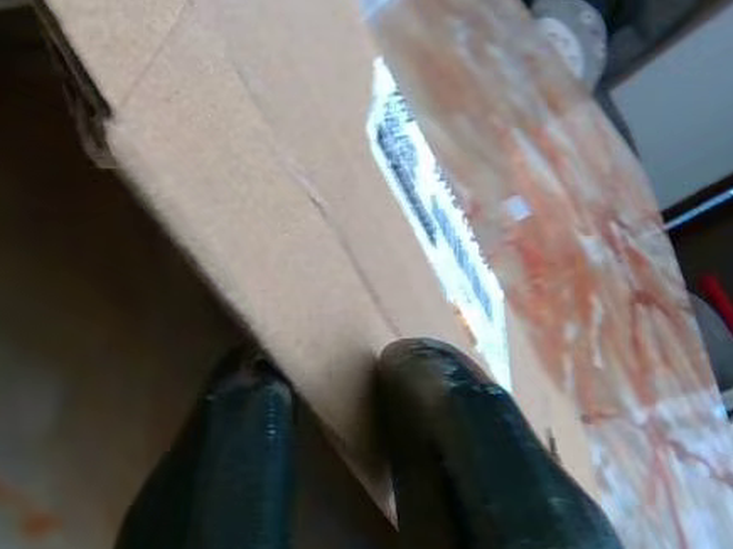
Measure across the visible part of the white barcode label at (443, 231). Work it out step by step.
Actual size ≈ 8.6 cm
Endpoints: (372, 90), (508, 361)
Apparent size = sqrt((508 - 372)^2 + (361 - 90)^2) = 303 px
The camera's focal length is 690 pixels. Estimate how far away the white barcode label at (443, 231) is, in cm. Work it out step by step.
Distance from the camera = focal length * actual size / apparent size = 690 * 8.6 / 303 = 19.6 cm
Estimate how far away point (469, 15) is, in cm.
55.5
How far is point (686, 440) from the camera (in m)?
0.421
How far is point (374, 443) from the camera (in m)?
0.092
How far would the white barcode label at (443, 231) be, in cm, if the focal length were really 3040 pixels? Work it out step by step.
Distance from the camera = focal length * actual size / apparent size = 3040 * 8.6 / 303 = 86.3 cm
